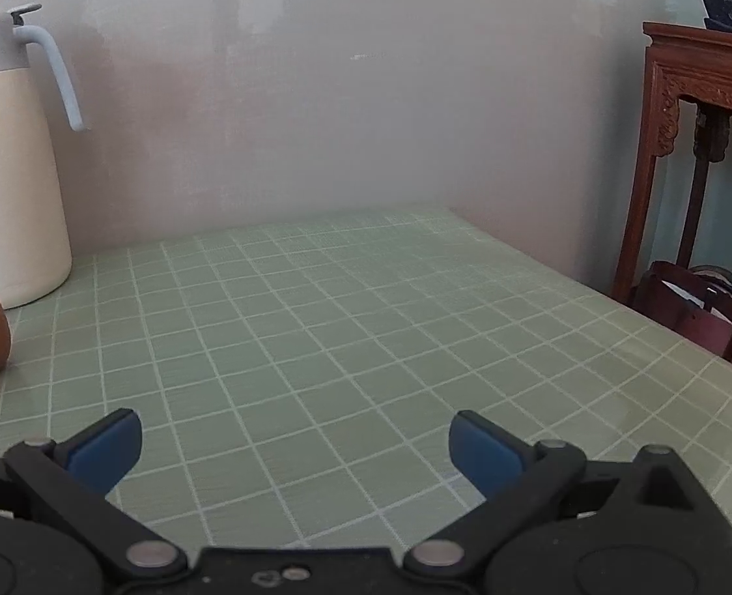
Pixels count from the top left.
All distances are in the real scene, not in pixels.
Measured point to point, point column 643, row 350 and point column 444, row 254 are 0.23 metres apart.
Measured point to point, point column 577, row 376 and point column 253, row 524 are 0.23 metres apart.
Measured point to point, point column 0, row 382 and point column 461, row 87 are 0.64 metres apart.
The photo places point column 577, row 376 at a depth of 0.30 metres.
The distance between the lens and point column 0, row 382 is 0.26 metres.
